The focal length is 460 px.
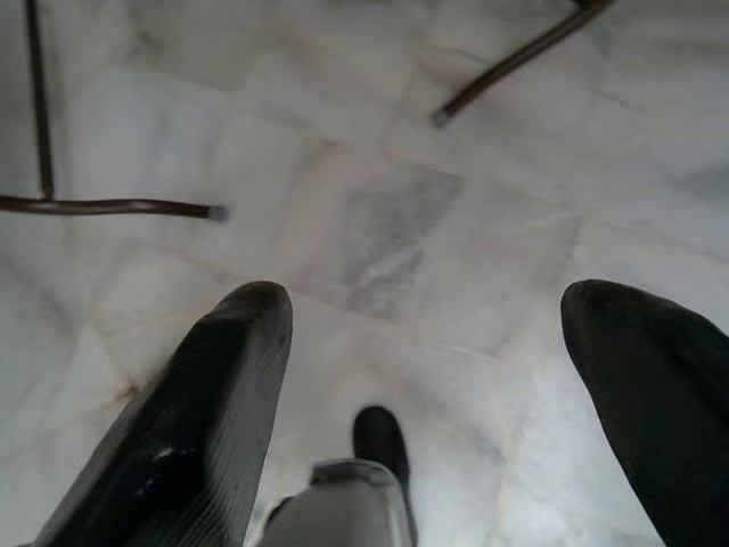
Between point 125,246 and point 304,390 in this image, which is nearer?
point 304,390

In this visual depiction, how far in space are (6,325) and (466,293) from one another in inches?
30.80

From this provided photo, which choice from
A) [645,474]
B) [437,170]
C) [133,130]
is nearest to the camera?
[645,474]

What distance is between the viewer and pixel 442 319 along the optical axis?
0.67 metres

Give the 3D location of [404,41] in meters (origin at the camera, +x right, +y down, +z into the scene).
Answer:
(0.069, -0.414, 0.836)

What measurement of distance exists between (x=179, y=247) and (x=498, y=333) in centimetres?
53.8

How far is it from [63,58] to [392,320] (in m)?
0.81

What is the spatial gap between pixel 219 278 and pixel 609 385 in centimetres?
72.2

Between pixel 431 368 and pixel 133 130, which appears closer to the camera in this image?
pixel 431 368

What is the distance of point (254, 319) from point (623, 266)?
711mm

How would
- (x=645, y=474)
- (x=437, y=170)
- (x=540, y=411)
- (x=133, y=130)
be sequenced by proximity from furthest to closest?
(x=133, y=130)
(x=437, y=170)
(x=540, y=411)
(x=645, y=474)

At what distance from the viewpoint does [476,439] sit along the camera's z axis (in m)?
0.63

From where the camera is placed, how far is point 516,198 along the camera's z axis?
0.71 meters

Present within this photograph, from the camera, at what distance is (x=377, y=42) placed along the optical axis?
841 mm

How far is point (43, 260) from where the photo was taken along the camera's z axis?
2.675 feet

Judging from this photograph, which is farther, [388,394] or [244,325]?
[388,394]

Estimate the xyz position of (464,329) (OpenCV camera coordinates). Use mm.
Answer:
(141, 88, 665)

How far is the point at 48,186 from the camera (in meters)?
0.69

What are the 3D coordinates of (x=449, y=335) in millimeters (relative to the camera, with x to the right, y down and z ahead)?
(119, 97, 665)

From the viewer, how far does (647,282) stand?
66.2cm

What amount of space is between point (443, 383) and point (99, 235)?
25.33 inches

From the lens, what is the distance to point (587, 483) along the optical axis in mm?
604

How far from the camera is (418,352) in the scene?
665 mm
